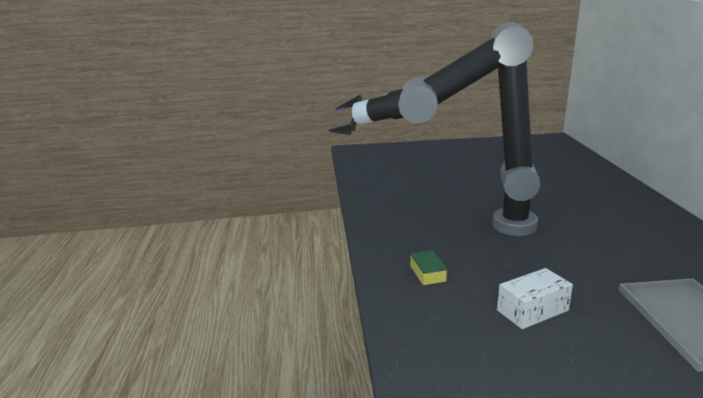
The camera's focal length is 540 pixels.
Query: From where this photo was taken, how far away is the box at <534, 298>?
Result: ~105.1cm.
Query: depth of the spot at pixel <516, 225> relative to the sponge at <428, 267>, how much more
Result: ~18.5cm.
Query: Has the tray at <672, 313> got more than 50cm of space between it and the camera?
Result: Yes.
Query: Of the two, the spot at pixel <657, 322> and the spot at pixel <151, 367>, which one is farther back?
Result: The spot at pixel <151, 367>.
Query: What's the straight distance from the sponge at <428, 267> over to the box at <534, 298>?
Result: ~25.4cm.
